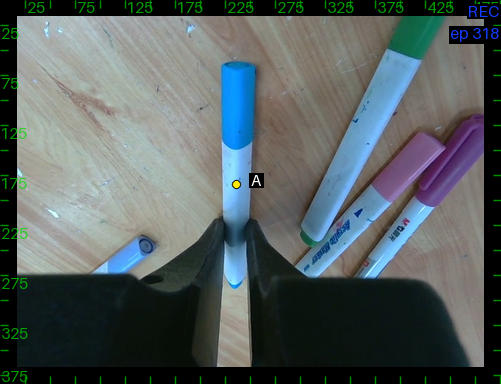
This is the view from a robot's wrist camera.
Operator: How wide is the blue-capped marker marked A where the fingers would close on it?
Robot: approx. 1.3cm
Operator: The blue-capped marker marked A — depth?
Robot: approx. 12.3cm
